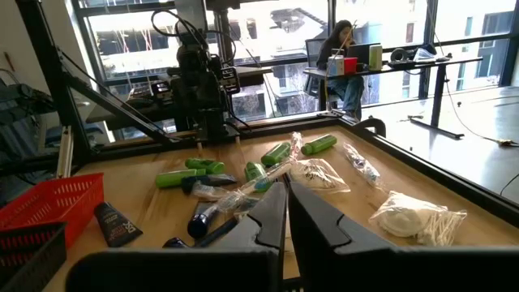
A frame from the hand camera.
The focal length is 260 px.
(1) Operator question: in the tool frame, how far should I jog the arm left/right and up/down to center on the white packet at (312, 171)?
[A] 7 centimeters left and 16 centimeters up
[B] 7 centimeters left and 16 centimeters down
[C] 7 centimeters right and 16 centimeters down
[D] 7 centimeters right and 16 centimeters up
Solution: [C]
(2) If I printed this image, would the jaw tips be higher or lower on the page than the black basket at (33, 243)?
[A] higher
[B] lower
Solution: [A]
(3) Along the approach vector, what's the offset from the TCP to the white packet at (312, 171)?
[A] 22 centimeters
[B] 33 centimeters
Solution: [B]
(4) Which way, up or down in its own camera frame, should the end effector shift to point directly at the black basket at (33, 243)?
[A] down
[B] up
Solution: [A]
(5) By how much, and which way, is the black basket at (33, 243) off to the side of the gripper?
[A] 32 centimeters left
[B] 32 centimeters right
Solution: [A]
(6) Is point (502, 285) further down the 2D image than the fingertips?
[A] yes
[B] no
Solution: [A]
